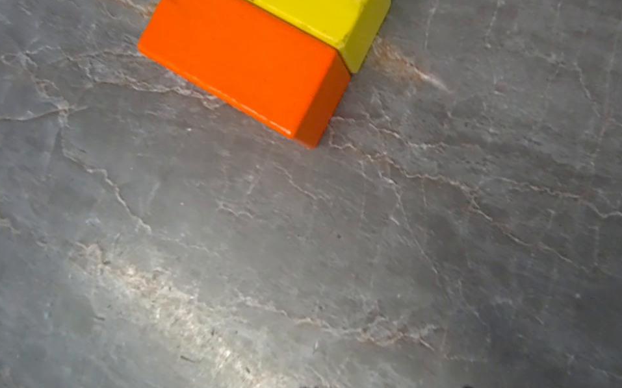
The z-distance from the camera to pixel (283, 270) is seven inches.
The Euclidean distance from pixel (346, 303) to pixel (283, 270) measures one inch.
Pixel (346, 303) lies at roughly six inches from the camera.
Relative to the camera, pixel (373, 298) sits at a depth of six inches.
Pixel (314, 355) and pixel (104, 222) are four inches apart.
